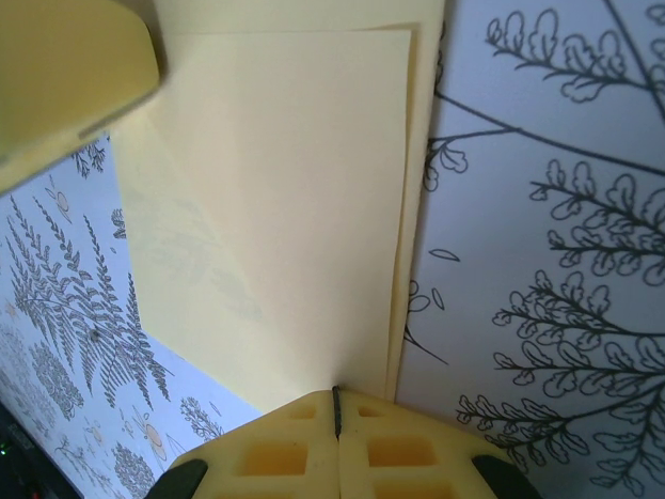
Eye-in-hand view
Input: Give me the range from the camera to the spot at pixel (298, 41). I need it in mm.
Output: 69 mm
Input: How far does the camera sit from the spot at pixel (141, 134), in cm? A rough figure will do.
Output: 11 cm
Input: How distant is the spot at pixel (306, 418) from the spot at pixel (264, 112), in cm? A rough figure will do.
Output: 6 cm
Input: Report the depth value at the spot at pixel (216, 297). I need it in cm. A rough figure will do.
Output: 11 cm
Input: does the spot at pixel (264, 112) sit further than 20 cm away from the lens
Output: No
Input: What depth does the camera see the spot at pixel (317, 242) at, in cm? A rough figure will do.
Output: 8 cm
